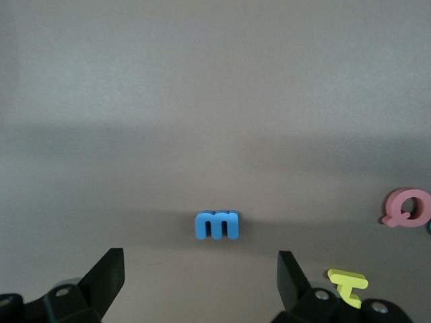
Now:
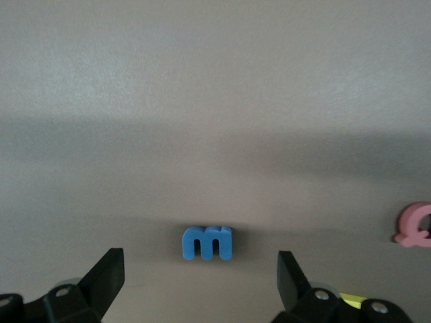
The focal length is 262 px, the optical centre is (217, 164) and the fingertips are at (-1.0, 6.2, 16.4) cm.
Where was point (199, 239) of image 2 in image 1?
[210, 221]
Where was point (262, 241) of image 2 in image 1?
[266, 224]
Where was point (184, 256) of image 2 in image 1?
[196, 236]
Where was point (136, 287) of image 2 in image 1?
[154, 265]
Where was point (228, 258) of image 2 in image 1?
[235, 237]
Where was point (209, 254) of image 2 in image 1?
[219, 234]
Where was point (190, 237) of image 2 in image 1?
[202, 219]
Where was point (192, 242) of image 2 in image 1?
[204, 223]
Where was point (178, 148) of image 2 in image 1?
[191, 142]
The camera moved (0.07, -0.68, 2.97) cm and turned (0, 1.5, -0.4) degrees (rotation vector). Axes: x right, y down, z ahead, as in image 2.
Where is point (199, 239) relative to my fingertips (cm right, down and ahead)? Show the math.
Match in image 1: (210, 221)
Lens distortion: small
Without the rotation = (210, 221) rotated by (0, -1.5, 0.4) degrees = (203, 221)
Parallax in y = 221 - 239 = -18 px
Pixels from centre = 221 - 164 = 57 px
Depth = (focal length * move down - pixels from centre * move ahead) / parallax = (262 * (-0.68) - 57 * 2.97) / (-18) = (-178.16 - 169.29) / (-18) = -347.45 / (-18) = 19.3 cm
Right of the camera = (x - centre x) * depth / focal length = (199 - 217) * 19.3 / 262 = -1.3 cm
Down from the camera = (y - centre y) * depth / focal length = (239 - 164) * 19.3 / 262 = 5.5 cm
From the fingertips = (right, down, depth) - fingertips = (-1.3, 5.5, 19.3) - (-1.0, 6.2, 16.4) = (-0.3, -0.7, 2.9) cm
Between the fingers? no
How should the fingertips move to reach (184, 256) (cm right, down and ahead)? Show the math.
Match in image 1: (196, 236)
Lens distortion: small
Without the rotation = (196, 236) rotated by (0, -1.5, 0.4) degrees = (189, 236)
Parallax in y = 236 - 256 = -20 px
Pixels from centre = 236 - 164 = 72 px
Depth = (focal length * move down - pixels from centre * move ahead) / parallax = (262 * (-0.68) - 72 * 2.97) / (-20) = (-178.16 - 213.84) / (-20) = -392 / (-20) = 19.6 cm
Right of the camera = (x - centre x) * depth / focal length = (184 - 217) * 19.6 / 262 = -2.5 cm
Down from the camera = (y - centre y) * depth / focal length = (256 - 164) * 19.6 / 262 = 6.9 cm
From the fingertips = (right, down, depth) - fingertips = (-2.5, 6.9, 19.6) - (-1.0, 6.2, 16.4) = (-1.5, 0.7, 3.2) cm
Between the fingers? no
